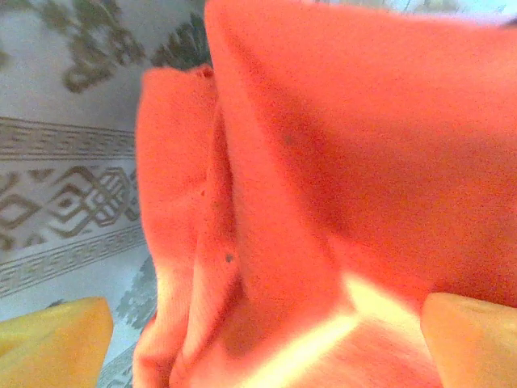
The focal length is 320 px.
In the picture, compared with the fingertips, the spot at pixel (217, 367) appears lower.
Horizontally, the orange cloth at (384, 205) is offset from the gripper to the right.
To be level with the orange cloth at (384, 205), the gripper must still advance 1.0 in.
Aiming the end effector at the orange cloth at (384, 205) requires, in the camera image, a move up.
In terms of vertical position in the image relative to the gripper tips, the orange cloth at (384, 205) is further up.
